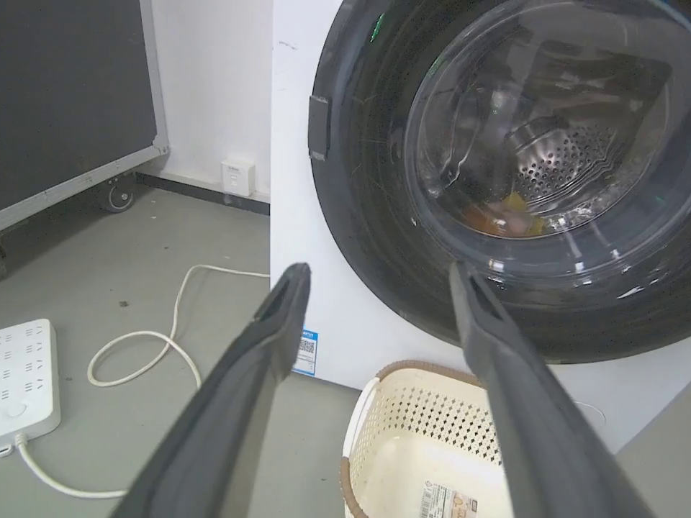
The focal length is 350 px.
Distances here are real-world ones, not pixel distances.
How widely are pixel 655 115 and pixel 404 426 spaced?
1.797 ft

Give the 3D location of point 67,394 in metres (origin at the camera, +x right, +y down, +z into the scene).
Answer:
(-0.462, 0.226, 0.622)

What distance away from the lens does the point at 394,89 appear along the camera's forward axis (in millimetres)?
346

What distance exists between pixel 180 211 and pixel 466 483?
3.475 feet

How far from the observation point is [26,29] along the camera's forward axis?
26.63 inches

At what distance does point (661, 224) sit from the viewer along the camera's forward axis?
0.340 meters

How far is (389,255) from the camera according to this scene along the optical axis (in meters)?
0.422

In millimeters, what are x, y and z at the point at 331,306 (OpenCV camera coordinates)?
(-21, 71, 535)

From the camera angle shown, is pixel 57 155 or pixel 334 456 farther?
pixel 57 155

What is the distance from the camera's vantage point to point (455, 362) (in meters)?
0.523

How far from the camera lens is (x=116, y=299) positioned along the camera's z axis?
815 mm

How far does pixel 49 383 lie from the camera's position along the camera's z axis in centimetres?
60.5

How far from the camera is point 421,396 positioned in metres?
0.551

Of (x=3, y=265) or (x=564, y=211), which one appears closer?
(x=564, y=211)

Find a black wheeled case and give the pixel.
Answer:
(33, 107)

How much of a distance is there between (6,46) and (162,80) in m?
0.412

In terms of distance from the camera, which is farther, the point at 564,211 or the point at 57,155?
the point at 57,155

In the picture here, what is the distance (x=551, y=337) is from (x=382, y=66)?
35.7 centimetres
